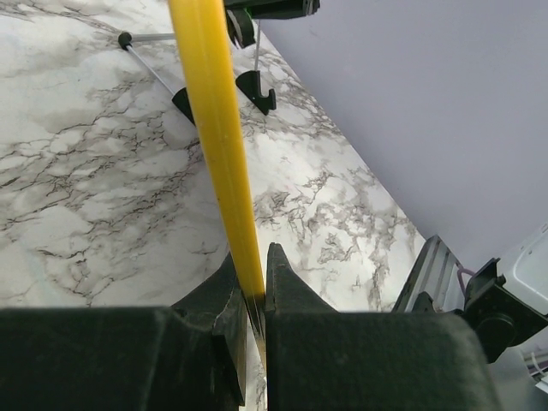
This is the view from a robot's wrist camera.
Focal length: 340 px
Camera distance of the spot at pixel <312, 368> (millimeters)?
The camera is 32 mm from the spot at pixel <312, 368>.

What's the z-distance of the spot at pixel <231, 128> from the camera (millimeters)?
The camera is 63 mm from the spot at pixel <231, 128>.

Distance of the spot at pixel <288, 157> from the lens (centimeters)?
Estimated at 49.5 cm.

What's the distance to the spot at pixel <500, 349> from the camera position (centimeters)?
That's 35.2 cm.

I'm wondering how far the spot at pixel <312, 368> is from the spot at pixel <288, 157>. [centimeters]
That's roughly 47.3 cm.

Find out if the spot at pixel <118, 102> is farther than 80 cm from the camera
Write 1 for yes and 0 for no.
0

